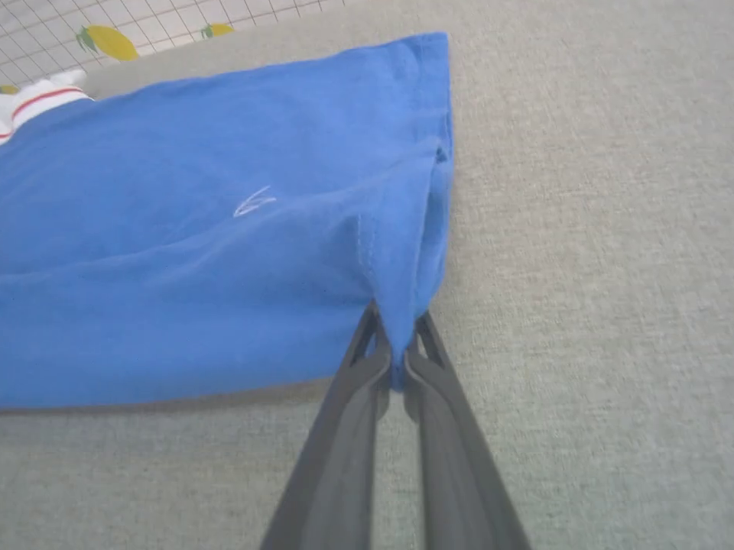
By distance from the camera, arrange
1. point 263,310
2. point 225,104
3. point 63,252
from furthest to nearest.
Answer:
point 225,104 → point 63,252 → point 263,310

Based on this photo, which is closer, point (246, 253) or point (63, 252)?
point (246, 253)

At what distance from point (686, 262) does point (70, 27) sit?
115.2 centimetres

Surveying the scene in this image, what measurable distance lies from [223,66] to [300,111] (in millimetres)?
130

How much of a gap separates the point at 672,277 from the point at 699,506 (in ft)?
0.282

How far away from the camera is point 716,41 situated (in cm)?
21.7

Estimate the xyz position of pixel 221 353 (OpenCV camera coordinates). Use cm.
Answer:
(-6.1, 3.3, 16.4)

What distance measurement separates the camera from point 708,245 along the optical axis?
6.13 inches

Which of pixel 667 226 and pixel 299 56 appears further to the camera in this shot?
pixel 299 56

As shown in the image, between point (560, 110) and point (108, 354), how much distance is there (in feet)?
0.876

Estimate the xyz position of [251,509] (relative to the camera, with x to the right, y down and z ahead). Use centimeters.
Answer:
(-4.7, 9.5, 15.4)

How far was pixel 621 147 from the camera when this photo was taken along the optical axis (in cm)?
18.8

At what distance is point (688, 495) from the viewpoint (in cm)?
12.2

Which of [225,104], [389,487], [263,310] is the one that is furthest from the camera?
[225,104]

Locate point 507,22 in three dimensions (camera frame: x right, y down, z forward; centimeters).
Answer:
(10.2, -18.3, 26.6)

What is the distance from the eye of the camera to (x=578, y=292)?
0.157 metres

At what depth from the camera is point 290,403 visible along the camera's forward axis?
0.543 ft

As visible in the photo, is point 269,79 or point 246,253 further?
point 269,79

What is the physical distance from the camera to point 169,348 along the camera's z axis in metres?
0.172

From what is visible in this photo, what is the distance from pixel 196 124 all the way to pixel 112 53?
2.821ft

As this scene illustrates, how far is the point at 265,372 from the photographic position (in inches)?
6.24

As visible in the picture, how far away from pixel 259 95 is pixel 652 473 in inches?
11.44

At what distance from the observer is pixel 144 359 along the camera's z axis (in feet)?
0.568
